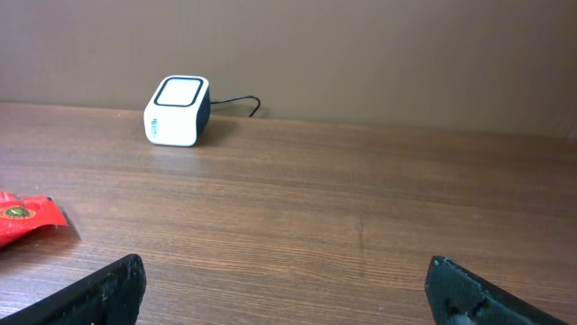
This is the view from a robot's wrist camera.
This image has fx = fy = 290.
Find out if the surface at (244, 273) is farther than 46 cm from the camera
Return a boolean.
False
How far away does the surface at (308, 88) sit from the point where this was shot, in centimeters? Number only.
58.8
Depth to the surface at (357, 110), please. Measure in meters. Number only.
0.601
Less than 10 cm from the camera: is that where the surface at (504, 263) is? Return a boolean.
False
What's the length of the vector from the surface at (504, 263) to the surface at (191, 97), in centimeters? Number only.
48.7
